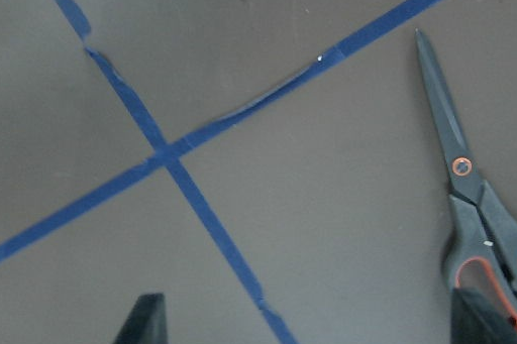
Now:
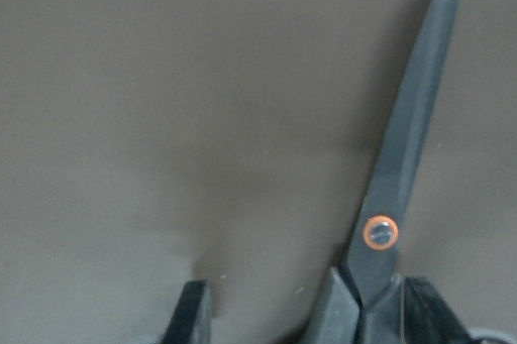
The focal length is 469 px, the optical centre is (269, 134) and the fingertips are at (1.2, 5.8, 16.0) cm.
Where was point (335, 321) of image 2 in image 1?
[466, 218]
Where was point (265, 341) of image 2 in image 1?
[439, 248]
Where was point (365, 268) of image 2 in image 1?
[465, 186]
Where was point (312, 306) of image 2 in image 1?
[451, 218]
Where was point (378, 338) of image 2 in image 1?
[492, 215]
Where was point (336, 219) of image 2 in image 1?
[437, 171]
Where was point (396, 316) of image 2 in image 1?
[494, 199]
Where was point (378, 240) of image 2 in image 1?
[462, 170]
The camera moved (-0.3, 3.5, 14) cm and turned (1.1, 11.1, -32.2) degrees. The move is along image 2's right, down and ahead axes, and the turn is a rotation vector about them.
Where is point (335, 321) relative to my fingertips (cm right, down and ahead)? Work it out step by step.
Match in image 1: (466, 218)
Lens distortion: small
Corrected for the turn = (466, 218) rotated by (-1.1, -11.1, 32.2) degrees = (299, 287)
Parallax in x = 299 - 335 = -36 px
Pixels from centre = 299 - 269 = 30 px
Depth = (focal length * move right - pixels from centre * move ahead) / parallax = (469 * (-0.3) - 30 * 14) / (-36) = (-140.7 - 420) / (-36) = -560.7 / (-36) = 15.6 cm
Right of the camera = (x - centre x) * depth / focal length = (335 - 269) * 15.6 / 469 = 2.2 cm
Down from the camera = (y - centre y) * depth / focal length = (321 - 134) * 15.6 / 469 = 6.2 cm
Offset = (right, down, depth) - fingertips = (2.2, 6.2, 15.6) - (1.2, 5.8, 16.0) = (1.0, 0.4, -0.4) cm
Would closing now pinch that exact spot? yes
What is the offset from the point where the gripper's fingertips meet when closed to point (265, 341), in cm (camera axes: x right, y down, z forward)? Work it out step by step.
Match in image 1: (439, 248)
Lens distortion: small
Corrected for the turn = (439, 248) rotated by (-1.1, -11.1, 32.2) degrees = (262, 300)
Parallax in y = 300 - 341 = -41 px
Pixels from centre = 300 - 134 = 166 px
Depth = (focal length * move down - pixels from centre * move ahead) / parallax = (469 * 3.5 - 166 * 14) / (-41) = (1641.5 - 2324) / (-41) = -682.5 / (-41) = 16.6 cm
Right of the camera = (x - centre x) * depth / focal length = (265 - 269) * 16.6 / 469 = -0.1 cm
Down from the camera = (y - centre y) * depth / focal length = (341 - 134) * 16.6 / 469 = 7.3 cm
Offset = (right, down, depth) - fingertips = (-0.1, 7.3, 16.6) - (1.2, 5.8, 16.0) = (-1.3, 1.5, 0.6) cm
Would closing now pinch that exact spot? maybe
